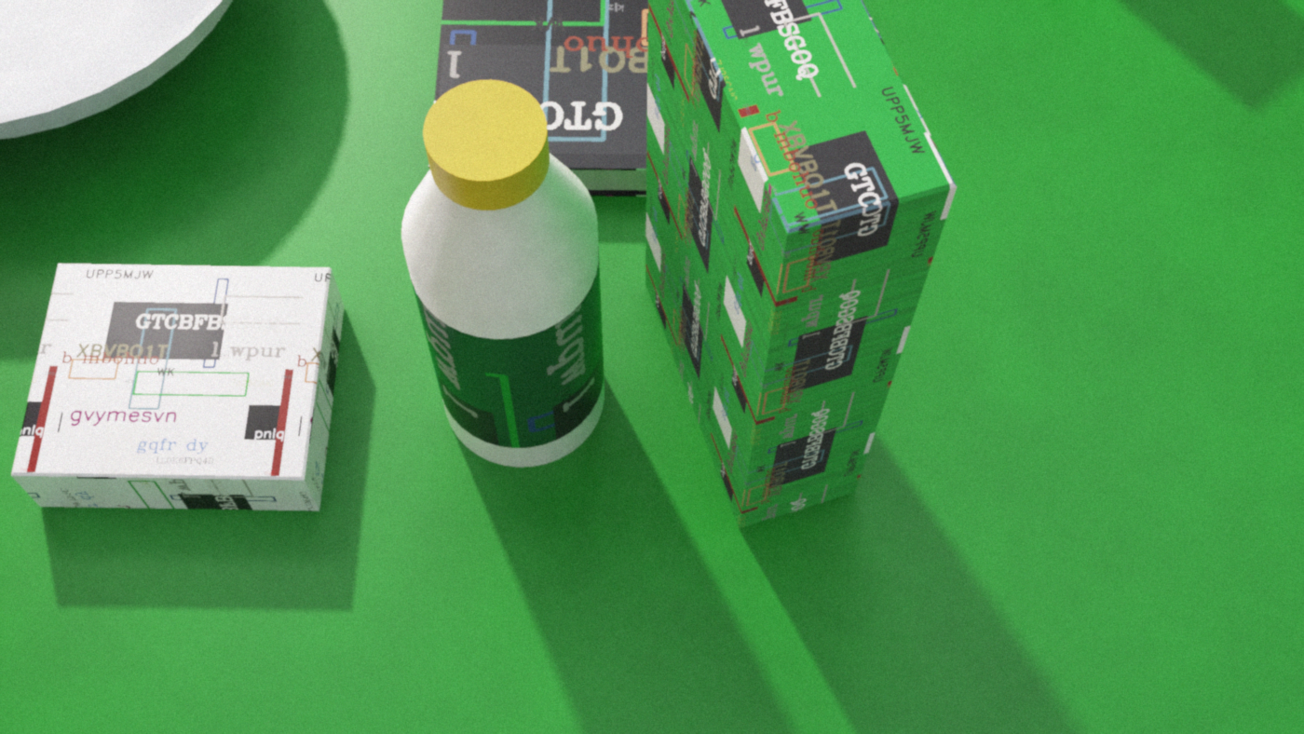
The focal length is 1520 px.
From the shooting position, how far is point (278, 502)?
1.551 feet

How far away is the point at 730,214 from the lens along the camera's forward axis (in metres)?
0.37

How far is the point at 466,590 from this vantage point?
0.47 meters

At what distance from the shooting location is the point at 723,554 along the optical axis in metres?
0.47

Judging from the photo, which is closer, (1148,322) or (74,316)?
(74,316)

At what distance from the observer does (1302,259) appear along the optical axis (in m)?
0.53

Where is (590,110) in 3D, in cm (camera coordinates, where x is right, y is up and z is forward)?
(-2.1, 8.9, 53.0)

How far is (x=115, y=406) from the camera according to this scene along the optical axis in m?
0.47

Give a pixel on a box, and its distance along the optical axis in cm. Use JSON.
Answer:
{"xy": [785, 234], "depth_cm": 32.5}

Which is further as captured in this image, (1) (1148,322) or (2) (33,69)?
(2) (33,69)

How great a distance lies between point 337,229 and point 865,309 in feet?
0.75

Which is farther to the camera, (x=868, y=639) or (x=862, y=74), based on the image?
(x=868, y=639)

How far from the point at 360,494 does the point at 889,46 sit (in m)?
0.26

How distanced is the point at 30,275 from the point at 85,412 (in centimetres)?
7.9

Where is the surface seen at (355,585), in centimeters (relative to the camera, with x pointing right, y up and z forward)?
(-9.1, -6.7, 46.8)

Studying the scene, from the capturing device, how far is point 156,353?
47.5cm

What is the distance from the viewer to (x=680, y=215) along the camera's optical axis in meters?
0.43

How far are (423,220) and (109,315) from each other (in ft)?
0.47
